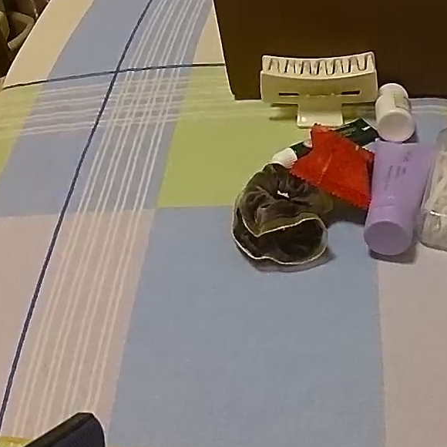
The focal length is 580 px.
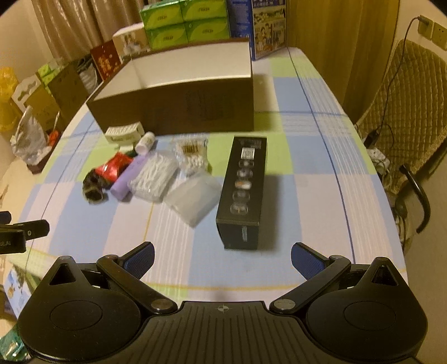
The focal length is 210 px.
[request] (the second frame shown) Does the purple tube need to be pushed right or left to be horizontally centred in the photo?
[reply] right
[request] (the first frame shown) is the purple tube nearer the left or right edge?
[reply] right
